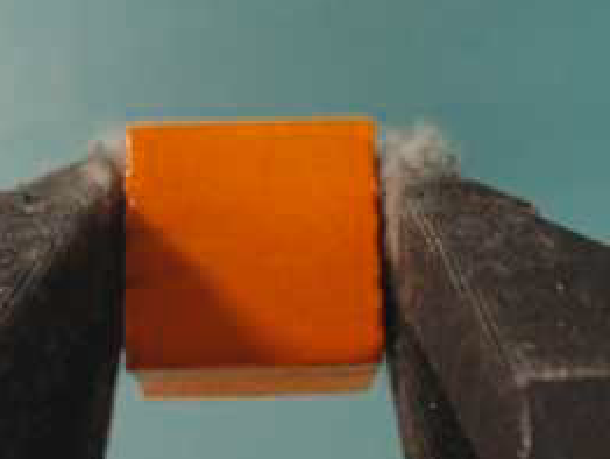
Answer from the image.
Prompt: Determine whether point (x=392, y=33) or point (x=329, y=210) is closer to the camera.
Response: point (x=329, y=210)

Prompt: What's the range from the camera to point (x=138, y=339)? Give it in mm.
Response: 154

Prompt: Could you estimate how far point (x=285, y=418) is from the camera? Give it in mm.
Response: 314

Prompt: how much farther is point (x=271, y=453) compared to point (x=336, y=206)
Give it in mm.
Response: 157

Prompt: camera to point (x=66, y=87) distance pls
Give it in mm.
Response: 331

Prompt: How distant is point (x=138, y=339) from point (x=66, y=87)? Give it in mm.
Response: 186

